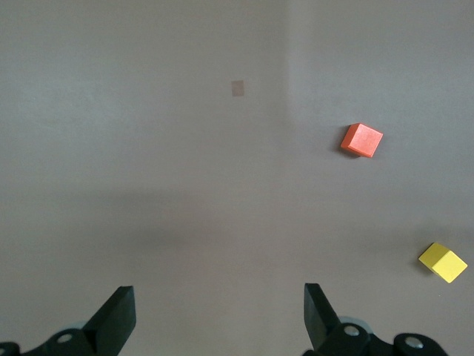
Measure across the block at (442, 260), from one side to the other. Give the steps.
True size ≈ 5.2 cm
Edge pixels: (433, 272), (451, 251)
Size in the image = √((451 - 433)² + (272 - 251)²) = 28 px
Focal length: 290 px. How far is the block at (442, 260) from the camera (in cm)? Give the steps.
Depth = focal length · true size / size in the image = 290 · 5.2 / 28 = 53.9 cm
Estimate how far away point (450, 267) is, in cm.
55.3
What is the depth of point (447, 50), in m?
0.545
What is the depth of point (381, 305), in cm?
61.6
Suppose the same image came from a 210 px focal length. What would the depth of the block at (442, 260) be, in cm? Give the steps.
Depth = focal length · true size / size in the image = 210 · 5.2 / 28 = 39.0 cm
